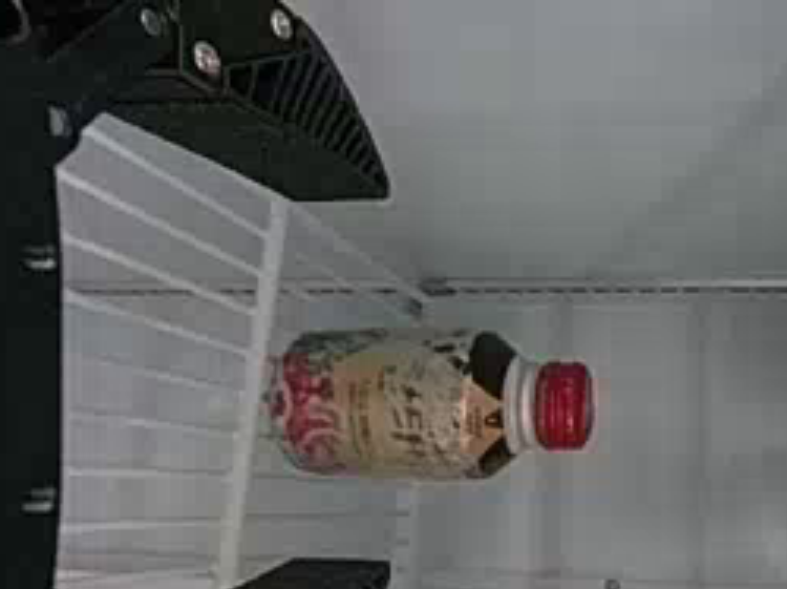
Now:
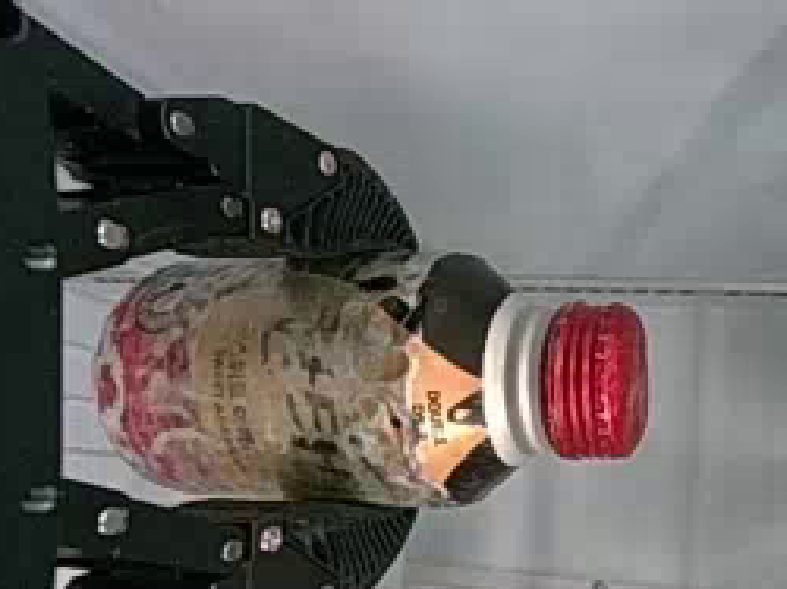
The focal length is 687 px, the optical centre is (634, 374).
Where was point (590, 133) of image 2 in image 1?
[621, 136]
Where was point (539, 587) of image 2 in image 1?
[552, 588]
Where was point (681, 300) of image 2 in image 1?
[685, 298]
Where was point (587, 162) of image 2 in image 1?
[612, 163]
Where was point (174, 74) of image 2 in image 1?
hidden
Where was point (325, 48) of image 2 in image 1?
[367, 53]
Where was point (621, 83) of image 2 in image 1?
[661, 86]
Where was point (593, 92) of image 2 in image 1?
[631, 95]
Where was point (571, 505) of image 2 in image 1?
[580, 505]
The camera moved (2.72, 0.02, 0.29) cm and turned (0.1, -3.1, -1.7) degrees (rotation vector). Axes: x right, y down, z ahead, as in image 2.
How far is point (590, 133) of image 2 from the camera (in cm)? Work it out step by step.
In image 1: (621, 136)
Lens distortion: small
With the camera's turn undone = (621, 136) rotated by (-0.1, 3.1, 1.7) degrees = (665, 137)
Shift in x = 665 - 590 = 75 px
Pixels from centre = 665 - 634 = 31 px
Depth = (focal length * move right - pixels from centre * move ahead) / shift = (687 * 2.72 - 31 * 0.29) / 75 = (1868.64 - 8.99) / 75 = 1859.65 / 75 = 24.8 cm
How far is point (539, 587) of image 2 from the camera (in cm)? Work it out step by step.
In image 1: (552, 588)
Lens distortion: small
With the camera's turn undone = (552, 588) rotated by (-0.1, 3.1, 1.7) degrees = (583, 586)
Shift in x = 583 - 539 = 44 px
Pixels from centre = 583 - 634 = -51 px
Depth = (focal length * move right - pixels from centre * move ahead) / shift = (687 * 2.72 - (-51) * 0.29) / 44 = (1868.64 - (-14.79)) / 44 = 1883.43 / 44 = 42.8 cm
